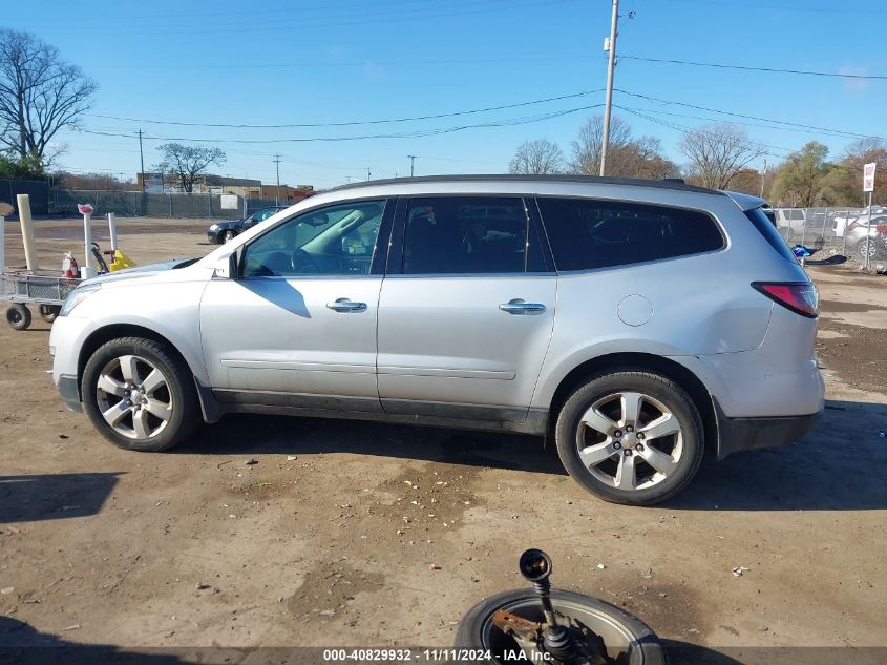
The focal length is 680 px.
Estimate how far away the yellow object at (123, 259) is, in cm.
881.2
